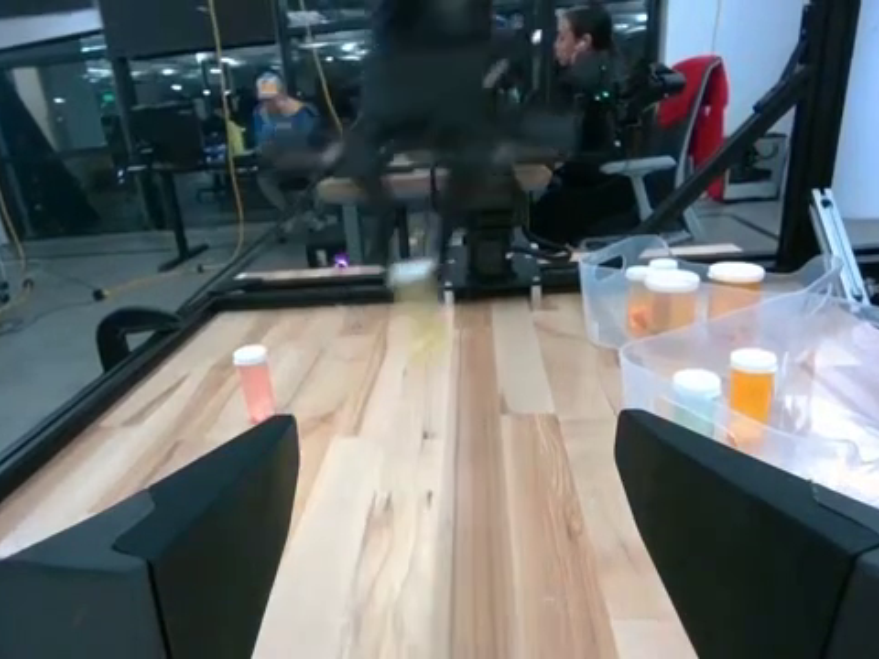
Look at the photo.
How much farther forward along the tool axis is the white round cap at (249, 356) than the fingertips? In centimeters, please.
35.2
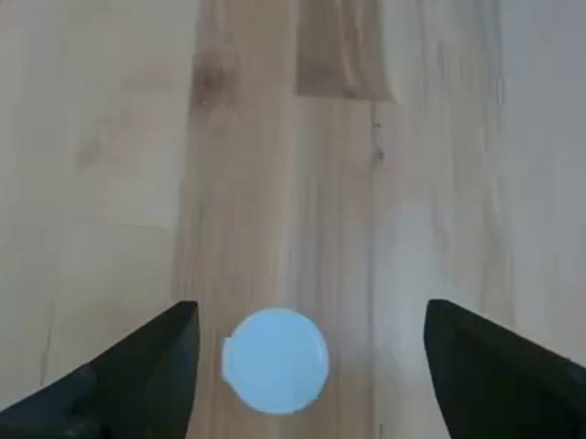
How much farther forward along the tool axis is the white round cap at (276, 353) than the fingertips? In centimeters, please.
1.2
